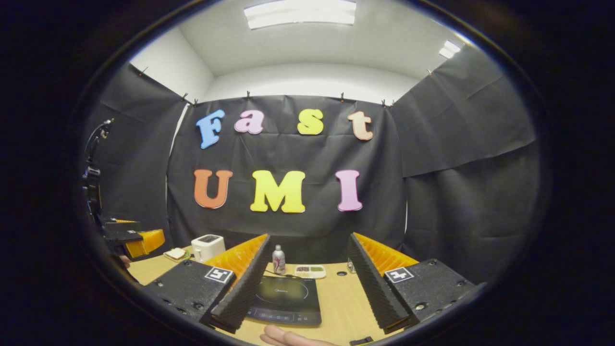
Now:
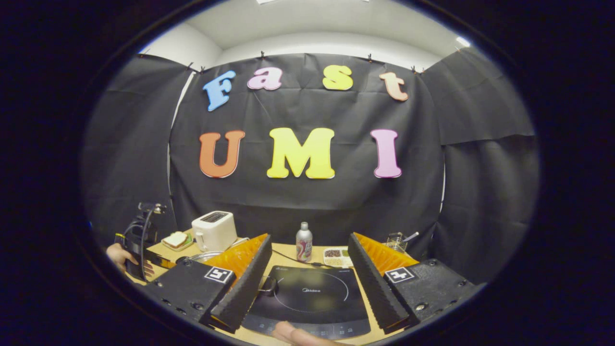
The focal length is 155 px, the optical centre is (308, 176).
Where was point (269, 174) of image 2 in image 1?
[252, 208]
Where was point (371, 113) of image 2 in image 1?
[338, 155]
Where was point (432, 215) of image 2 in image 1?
[397, 238]
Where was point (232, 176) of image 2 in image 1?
[222, 208]
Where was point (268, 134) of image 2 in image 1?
[251, 175]
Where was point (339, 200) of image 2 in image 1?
[309, 229]
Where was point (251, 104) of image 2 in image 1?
[237, 146]
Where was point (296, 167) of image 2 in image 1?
[274, 203]
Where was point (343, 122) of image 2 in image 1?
[313, 165]
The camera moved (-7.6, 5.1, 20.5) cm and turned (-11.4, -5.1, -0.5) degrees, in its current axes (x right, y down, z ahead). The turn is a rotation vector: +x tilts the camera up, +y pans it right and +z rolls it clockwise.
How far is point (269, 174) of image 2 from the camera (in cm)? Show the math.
Same point in image 1: (252, 208)
Lens distortion: too large to triangulate
Depth by eye ≈ 84.6 cm
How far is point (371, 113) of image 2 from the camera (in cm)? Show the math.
Same point in image 1: (338, 155)
Lens distortion: too large to triangulate
Depth by eye ≈ 81.3 cm
